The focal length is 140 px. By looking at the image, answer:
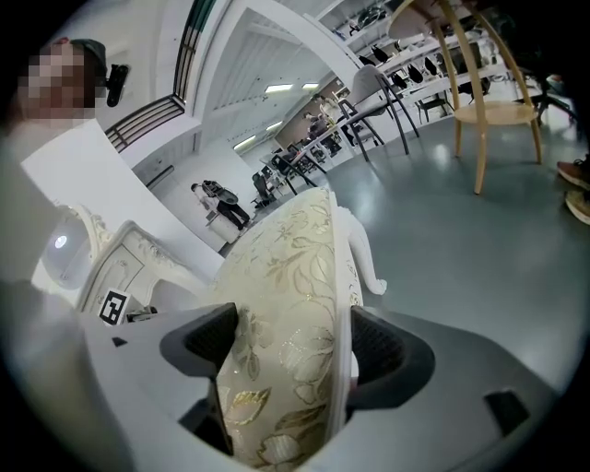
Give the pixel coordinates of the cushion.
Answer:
[286,313]

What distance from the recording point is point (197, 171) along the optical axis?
2902 mm

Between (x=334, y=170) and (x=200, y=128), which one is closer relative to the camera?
(x=334, y=170)

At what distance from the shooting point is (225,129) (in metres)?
3.00

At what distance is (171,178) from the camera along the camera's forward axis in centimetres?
250.0

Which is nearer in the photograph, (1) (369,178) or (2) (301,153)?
(1) (369,178)

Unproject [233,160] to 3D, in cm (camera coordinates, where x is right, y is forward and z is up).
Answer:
(-170.0, 350.3, 218.7)

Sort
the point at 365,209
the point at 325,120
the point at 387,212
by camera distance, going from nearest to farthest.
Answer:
the point at 387,212 < the point at 365,209 < the point at 325,120

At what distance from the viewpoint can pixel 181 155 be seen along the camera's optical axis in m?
2.49

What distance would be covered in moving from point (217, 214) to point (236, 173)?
4.465 feet

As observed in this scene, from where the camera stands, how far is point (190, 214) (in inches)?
108.35

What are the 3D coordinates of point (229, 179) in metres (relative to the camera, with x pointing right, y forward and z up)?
(-1.712, 3.365, 1.555)

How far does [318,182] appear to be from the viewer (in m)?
1.76

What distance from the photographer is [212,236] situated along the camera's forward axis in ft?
9.82

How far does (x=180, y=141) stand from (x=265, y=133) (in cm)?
332.2

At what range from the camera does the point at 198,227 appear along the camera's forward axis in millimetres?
2841

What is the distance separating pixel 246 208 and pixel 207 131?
2.12 metres

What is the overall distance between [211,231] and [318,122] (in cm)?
310.5
